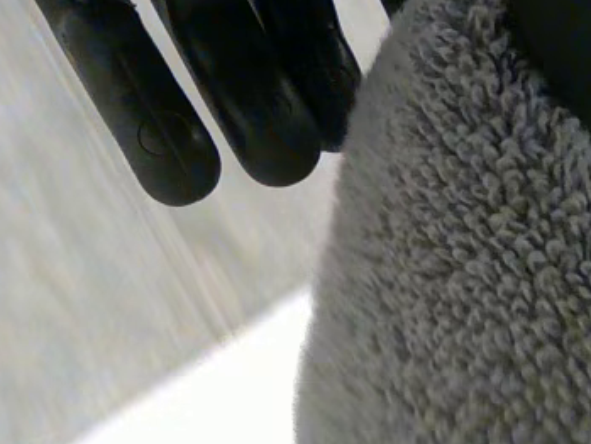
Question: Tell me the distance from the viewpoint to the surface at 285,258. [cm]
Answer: 69.4

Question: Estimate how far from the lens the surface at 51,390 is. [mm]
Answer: 609

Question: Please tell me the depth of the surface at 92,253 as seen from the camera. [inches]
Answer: 24.6

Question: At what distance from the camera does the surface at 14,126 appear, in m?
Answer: 0.600

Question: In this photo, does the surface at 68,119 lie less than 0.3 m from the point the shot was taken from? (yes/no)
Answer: No.

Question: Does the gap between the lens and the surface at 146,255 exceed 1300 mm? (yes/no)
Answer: No.

